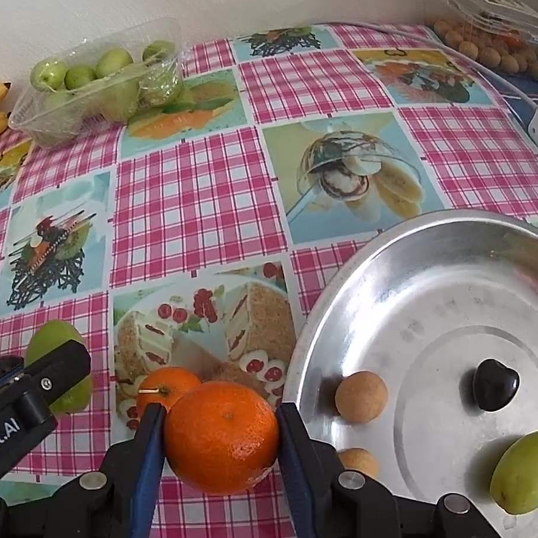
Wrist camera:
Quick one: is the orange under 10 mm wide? no
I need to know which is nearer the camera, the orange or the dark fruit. the orange
